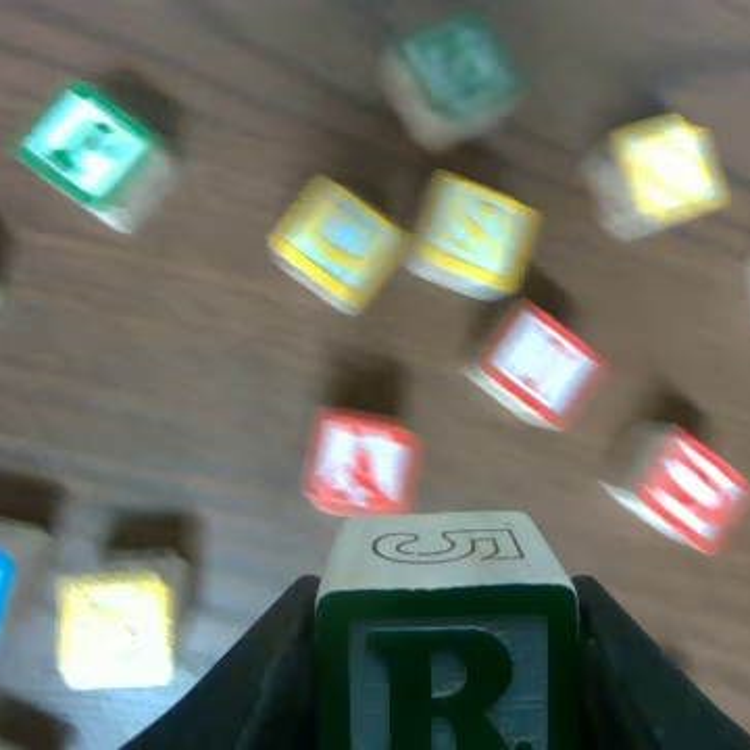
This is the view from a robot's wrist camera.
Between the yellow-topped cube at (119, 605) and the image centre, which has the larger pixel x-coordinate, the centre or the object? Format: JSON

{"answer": "the centre"}

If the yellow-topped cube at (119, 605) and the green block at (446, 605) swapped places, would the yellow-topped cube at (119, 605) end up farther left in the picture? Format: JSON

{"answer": "no"}

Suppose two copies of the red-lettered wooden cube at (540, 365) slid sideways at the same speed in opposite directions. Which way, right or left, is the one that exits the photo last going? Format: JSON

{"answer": "left"}

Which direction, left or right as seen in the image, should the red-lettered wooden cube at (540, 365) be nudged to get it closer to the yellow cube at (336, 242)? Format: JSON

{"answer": "left"}

